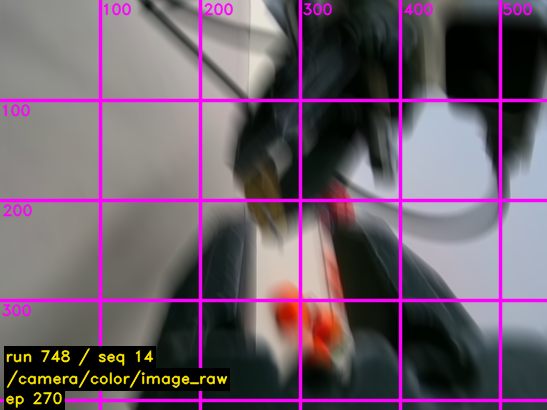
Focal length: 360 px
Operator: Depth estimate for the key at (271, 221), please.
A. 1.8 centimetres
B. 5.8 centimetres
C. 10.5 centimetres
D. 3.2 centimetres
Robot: C
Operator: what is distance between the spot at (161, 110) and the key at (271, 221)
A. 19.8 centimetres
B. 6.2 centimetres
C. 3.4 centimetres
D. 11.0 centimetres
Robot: A
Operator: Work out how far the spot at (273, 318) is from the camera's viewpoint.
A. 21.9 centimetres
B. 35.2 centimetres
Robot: B
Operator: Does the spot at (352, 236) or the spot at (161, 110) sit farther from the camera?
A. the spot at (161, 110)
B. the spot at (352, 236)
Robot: A
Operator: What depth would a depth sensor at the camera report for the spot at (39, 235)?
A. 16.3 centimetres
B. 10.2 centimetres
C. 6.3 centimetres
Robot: A
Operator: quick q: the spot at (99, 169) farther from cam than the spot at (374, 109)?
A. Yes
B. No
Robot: A
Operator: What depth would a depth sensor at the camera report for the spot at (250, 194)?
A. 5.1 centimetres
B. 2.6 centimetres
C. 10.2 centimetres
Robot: C
